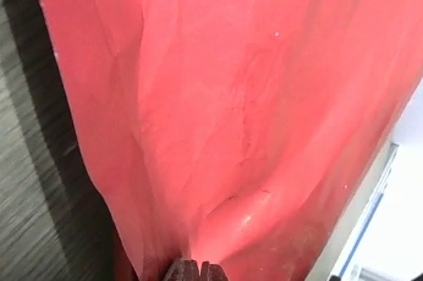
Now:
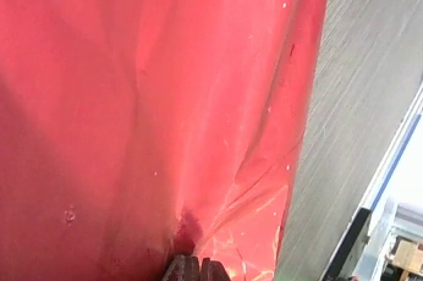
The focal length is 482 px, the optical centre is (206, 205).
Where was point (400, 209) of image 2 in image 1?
[363, 271]
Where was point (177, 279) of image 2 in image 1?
on the gripper
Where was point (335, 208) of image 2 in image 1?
[313, 278]
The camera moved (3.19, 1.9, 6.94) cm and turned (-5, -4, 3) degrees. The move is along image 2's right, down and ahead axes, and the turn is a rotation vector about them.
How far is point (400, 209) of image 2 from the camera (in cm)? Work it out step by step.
Match in image 1: (363, 271)
Lens distortion: small
With the camera's turn undone = (363, 271) rotated by (5, 4, -3) degrees = (402, 220)
Shift in y = 220 - 209 = 11 px
Pixels from centre = 220 - 205 = 15 px
Depth = (focal length * move down - pixels from centre * move ahead) / shift = (482 * 1.9 - 15 * 6.94) / 11 = (915.8 - 104.1) / 11 = 811.7 / 11 = 73.8 cm
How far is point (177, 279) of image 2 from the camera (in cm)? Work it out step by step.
Match in image 1: it moves with the camera, so can't triangulate
Depth ~ 11.8 cm
